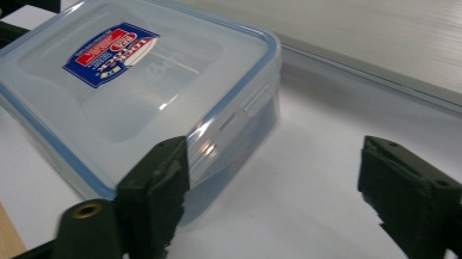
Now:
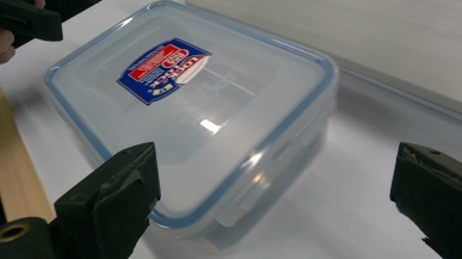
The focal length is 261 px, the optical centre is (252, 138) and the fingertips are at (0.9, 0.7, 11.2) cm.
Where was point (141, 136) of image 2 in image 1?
[90, 118]
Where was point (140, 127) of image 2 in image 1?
[87, 109]
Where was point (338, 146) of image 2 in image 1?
[292, 122]
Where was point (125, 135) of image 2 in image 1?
[73, 118]
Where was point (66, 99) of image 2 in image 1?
[8, 89]
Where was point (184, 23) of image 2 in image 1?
[132, 7]
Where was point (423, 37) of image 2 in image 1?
[365, 16]
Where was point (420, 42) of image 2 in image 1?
[363, 21]
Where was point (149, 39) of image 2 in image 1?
[97, 25]
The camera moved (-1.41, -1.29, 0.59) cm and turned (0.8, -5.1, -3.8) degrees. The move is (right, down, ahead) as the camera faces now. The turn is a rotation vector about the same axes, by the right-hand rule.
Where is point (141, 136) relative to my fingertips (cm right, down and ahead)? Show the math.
Match in image 1: (90, 118)
Lens distortion: small
Without the rotation = (90, 118) rotated by (-0.8, 5.1, 3.8) degrees = (122, 113)
Parallax in y = 113 - 136 = -23 px
Pixels from centre = 113 - 138 = -25 px
Depth = (focal length · move down - pixels from centre · move ahead) / parallax = (261 · (-1.29) - (-25) · 0.59) / (-23) = (-336.69 - (-14.75)) / (-23) = -321.94 / (-23) = 14.0 cm
Right of the camera = (x - centre x) · depth / focal length = (141 - 252) · 14.0 / 261 = -6.0 cm
Down from the camera = (y - centre y) · depth / focal length = (136 - 138) · 14.0 / 261 = -0.1 cm
Offset = (right, down, depth) - fingertips = (-6.0, -0.1, 14.0) - (0.9, 0.7, 11.2) = (-6.9, -0.8, 2.8) cm
Would the fingertips close on that exact spot? no
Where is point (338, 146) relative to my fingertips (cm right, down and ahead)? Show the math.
Match in image 1: (292, 122)
Lens distortion: small
Without the rotation = (292, 122) rotated by (-0.8, 5.1, 3.8) degrees = (317, 129)
Parallax in x = 317 - 338 = -21 px
Pixels from centre = 317 - 252 = 65 px
Depth = (focal length · move right - pixels from centre · move ahead) / parallax = (261 · (-1.41) - 65 · 0.59) / (-21) = (-368.01 - 38.35) / (-21) = -406.36 / (-21) = 19.4 cm
Right of the camera = (x - centre x) · depth / focal length = (338 - 252) · 19.4 / 261 = 6.4 cm
Down from the camera = (y - centre y) · depth / focal length = (146 - 138) · 19.4 / 261 = 0.6 cm
Offset = (right, down, depth) - fingertips = (6.4, 0.6, 19.4) - (0.9, 0.7, 11.2) = (5.5, -0.1, 8.2) cm
Would the fingertips close on that exact spot? no
